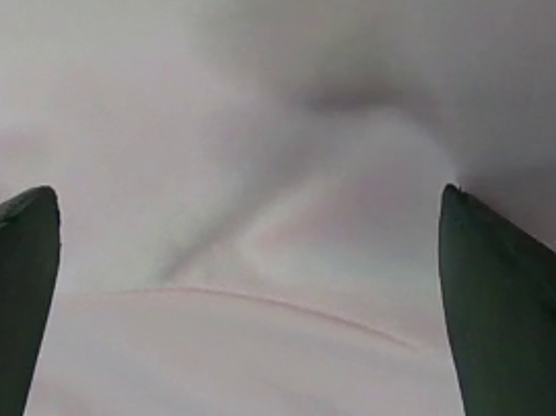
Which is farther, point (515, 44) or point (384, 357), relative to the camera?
point (384, 357)

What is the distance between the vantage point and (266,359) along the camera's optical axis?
8.83 inches

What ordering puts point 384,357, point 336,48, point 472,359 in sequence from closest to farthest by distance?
point 472,359 → point 336,48 → point 384,357

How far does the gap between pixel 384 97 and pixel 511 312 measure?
0.235 feet

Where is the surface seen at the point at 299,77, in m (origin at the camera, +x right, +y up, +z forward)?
(0.005, 0.028, 0.169)

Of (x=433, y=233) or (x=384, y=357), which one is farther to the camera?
(x=384, y=357)

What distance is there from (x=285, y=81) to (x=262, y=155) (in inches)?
0.81

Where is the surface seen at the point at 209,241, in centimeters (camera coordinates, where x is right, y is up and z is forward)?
(-1.7, -0.8, 20.7)

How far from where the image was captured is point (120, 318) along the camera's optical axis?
0.787ft

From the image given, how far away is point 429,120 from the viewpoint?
163mm

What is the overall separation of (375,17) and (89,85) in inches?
3.09

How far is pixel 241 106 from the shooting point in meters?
0.179

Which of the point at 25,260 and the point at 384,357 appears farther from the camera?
the point at 384,357

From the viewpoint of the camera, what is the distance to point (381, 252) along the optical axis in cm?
18.6

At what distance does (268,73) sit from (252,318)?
2.88 inches

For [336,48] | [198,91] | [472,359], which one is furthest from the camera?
[198,91]

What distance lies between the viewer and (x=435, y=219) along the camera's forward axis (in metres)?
0.176

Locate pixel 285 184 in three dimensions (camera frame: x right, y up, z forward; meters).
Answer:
(0.002, 0.006, 0.187)

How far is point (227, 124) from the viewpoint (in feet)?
0.602

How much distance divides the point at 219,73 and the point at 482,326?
0.086 m

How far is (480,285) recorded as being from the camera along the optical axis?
11.9 centimetres

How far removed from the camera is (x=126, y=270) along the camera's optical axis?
0.741 feet

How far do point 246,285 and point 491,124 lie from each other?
0.081 meters
